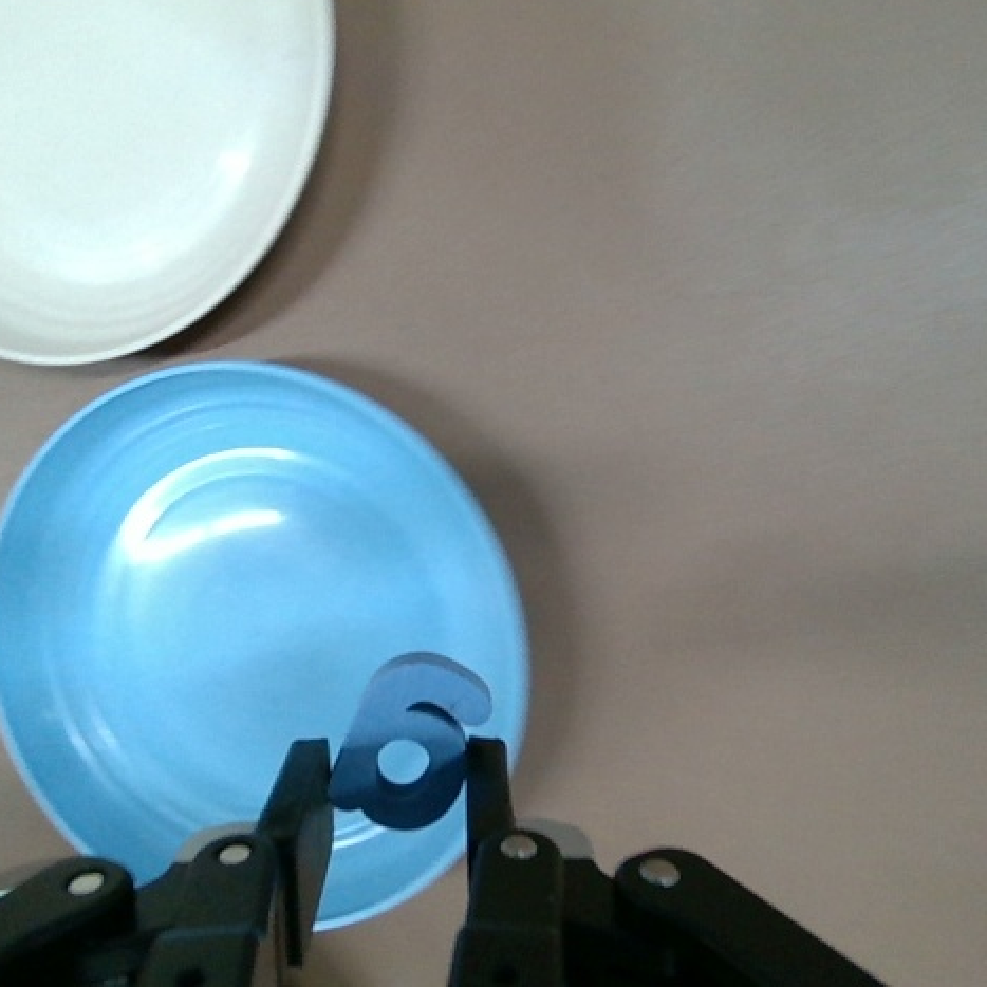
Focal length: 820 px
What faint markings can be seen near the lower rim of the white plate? Curved, concentric lines
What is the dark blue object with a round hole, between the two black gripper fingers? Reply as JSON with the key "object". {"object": "number 6"}
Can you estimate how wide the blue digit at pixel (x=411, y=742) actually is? About 2.1 centimetres.
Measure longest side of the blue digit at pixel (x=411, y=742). About 3.2 centimetres.
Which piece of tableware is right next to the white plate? The blue plate
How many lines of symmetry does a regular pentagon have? A regular pentagon has five lines of symmetry.
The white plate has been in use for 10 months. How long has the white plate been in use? The white plate has been in use for 10 months.
